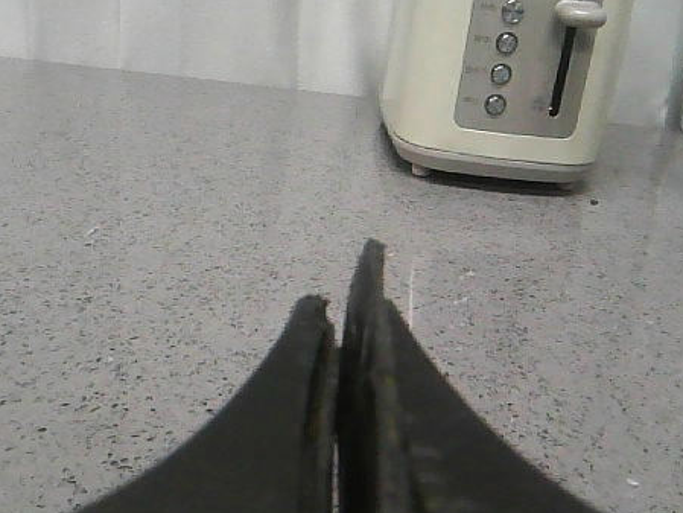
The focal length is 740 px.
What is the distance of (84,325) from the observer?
0.311 m

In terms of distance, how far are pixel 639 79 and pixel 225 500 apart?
0.778 m

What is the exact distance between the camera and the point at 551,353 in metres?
0.327

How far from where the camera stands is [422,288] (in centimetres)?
37.1

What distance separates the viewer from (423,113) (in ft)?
1.651

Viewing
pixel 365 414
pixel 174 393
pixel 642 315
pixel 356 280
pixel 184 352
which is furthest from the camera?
pixel 642 315

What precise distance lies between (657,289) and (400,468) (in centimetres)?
36.0

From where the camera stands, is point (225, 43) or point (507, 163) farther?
point (225, 43)

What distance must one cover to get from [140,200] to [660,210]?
35.0 centimetres

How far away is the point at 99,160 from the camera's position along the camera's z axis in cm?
49.5

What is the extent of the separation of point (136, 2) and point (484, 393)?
0.585m

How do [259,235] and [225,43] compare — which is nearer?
[259,235]

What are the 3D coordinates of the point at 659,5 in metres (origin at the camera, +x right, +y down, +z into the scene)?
(0.314, -0.248, 0.718)

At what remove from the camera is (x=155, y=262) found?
0.368m

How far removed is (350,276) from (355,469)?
0.280 meters

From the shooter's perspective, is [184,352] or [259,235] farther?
[259,235]

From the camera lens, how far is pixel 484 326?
0.343 m

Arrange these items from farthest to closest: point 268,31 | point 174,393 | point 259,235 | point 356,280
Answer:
point 268,31 > point 259,235 > point 174,393 > point 356,280

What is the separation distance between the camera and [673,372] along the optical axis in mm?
324

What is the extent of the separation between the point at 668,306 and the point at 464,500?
349 millimetres

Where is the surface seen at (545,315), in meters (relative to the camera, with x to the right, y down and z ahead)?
(0.097, 0.028, 0.358)

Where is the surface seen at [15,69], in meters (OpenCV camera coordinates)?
(-0.310, -0.178, 0.705)

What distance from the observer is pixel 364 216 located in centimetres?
44.9
